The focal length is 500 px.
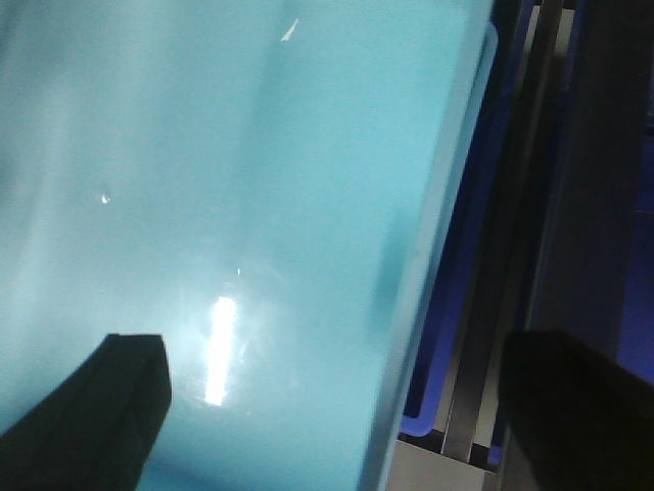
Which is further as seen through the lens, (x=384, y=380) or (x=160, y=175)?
(x=160, y=175)

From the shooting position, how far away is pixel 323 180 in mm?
224

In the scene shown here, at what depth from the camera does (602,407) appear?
0.267 ft

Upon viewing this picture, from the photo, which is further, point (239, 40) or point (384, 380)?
point (239, 40)

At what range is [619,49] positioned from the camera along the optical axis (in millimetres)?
252

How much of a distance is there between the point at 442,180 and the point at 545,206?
10.3 cm

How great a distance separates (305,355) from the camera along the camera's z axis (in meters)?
0.219

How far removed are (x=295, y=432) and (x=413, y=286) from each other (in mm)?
100

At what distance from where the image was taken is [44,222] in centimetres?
24.4

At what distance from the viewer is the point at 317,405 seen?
0.218 metres

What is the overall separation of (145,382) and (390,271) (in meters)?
0.139

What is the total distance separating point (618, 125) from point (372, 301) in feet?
0.480

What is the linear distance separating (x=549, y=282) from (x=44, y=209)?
23.6 cm

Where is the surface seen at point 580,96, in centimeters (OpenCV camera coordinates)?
(12.4, -6.4, 24.8)

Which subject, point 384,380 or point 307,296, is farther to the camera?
point 307,296

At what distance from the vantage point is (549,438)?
0.090 meters

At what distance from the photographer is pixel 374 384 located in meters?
0.214

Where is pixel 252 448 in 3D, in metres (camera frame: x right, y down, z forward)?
(-0.032, 0.096, 0.221)

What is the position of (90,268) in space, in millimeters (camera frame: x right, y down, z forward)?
(-110, 19, 237)

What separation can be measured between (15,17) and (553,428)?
28.6 cm

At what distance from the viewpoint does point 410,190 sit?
220 millimetres
